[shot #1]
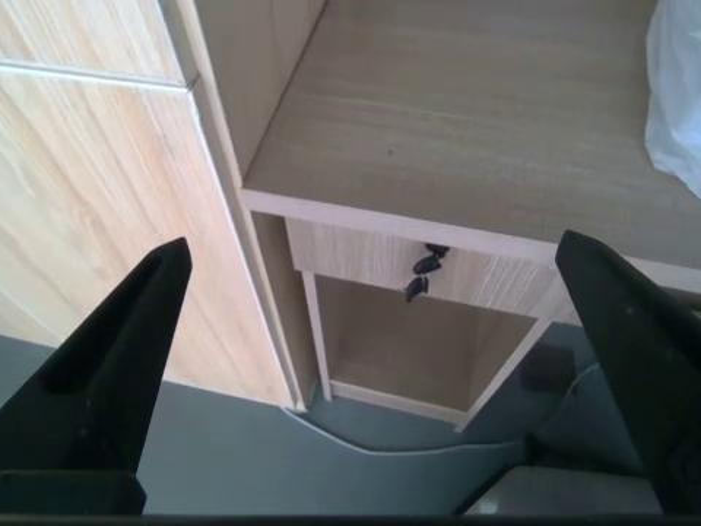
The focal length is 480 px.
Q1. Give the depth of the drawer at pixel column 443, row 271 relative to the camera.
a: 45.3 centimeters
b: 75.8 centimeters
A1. a: 45.3 centimeters

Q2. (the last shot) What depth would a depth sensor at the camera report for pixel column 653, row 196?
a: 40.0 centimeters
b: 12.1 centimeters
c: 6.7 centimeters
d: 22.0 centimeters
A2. a: 40.0 centimeters

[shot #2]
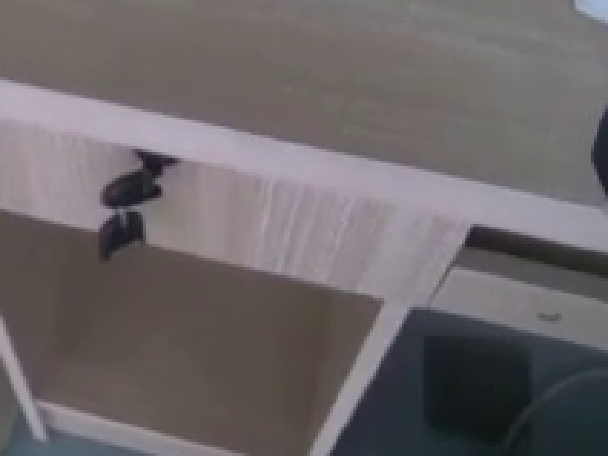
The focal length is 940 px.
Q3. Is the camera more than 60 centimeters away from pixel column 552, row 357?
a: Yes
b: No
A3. a: Yes

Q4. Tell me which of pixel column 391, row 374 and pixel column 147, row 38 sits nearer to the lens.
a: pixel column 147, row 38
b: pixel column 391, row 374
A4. a: pixel column 147, row 38

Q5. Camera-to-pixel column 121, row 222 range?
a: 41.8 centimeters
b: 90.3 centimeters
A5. a: 41.8 centimeters

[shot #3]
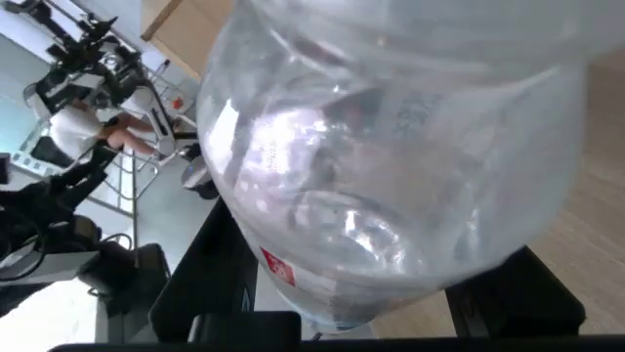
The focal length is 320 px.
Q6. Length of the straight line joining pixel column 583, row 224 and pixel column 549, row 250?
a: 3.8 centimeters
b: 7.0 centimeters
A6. a: 3.8 centimeters

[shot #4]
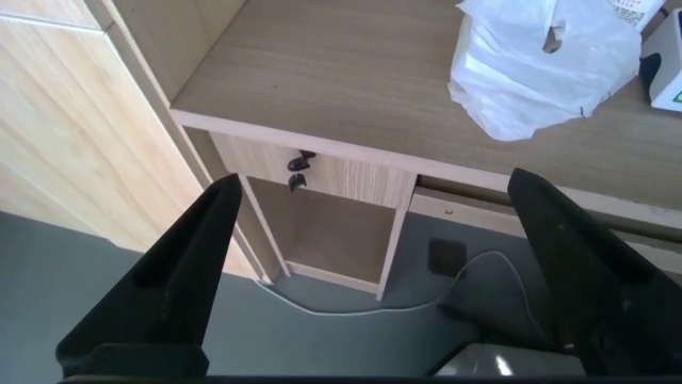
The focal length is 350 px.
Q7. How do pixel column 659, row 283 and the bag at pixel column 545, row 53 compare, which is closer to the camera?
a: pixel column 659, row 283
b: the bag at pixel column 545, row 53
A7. a: pixel column 659, row 283

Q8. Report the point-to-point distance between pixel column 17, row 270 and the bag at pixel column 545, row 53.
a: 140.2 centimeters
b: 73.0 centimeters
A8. a: 140.2 centimeters

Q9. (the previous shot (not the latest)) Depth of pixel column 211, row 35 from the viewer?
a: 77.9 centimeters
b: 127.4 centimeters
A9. a: 77.9 centimeters

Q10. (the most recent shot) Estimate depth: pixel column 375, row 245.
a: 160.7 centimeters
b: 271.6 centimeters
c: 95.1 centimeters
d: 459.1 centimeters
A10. c: 95.1 centimeters

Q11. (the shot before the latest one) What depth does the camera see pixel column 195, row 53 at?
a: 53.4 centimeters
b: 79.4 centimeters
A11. b: 79.4 centimeters

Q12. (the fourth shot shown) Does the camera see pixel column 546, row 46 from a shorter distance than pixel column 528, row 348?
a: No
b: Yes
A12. b: Yes

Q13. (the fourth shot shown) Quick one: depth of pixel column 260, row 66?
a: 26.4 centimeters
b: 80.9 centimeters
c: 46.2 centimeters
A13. c: 46.2 centimeters

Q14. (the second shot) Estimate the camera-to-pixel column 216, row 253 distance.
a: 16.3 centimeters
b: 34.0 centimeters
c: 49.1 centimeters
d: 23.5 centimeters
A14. c: 49.1 centimeters

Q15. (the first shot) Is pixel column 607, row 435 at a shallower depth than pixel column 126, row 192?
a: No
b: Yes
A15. a: No

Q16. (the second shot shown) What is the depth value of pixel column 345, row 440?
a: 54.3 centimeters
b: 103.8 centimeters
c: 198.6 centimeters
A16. b: 103.8 centimeters

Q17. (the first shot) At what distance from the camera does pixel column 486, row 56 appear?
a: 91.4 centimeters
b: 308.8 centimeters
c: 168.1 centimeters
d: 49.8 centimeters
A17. d: 49.8 centimeters

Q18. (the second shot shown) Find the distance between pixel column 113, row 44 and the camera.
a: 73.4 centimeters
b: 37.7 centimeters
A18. b: 37.7 centimeters

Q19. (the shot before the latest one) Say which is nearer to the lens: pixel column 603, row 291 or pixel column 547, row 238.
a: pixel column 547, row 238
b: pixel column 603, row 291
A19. b: pixel column 603, row 291

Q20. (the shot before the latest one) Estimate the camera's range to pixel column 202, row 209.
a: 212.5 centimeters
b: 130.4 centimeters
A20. a: 212.5 centimeters

